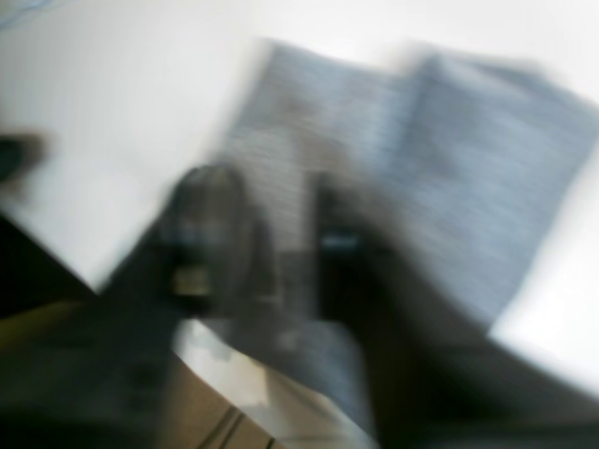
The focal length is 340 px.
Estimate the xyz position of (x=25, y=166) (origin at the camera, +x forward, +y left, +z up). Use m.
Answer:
(0.337, 0.292, 0.062)

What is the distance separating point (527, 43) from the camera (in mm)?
202

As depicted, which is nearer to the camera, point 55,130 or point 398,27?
point 398,27

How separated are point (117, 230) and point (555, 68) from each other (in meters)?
0.33

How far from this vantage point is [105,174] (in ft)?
0.99

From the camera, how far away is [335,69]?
0.23 meters

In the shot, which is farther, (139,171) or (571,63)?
(139,171)

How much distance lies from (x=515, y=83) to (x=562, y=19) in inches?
1.52

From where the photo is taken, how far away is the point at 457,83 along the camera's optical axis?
0.699ft

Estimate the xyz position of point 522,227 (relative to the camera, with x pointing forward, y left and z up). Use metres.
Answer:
(0.201, -0.123, -0.002)

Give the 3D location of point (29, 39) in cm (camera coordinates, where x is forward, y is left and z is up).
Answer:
(33.3, 28.5, 19.6)

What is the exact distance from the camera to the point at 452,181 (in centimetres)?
19.5

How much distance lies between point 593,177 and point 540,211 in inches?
1.16

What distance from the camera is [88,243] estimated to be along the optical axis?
1.016ft

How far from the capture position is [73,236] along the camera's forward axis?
1.038ft

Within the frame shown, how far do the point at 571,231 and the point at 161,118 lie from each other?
291mm

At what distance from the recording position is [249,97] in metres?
0.25

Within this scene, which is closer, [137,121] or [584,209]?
[584,209]

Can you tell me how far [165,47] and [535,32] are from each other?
10.20 inches

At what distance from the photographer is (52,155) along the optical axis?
1.064 ft
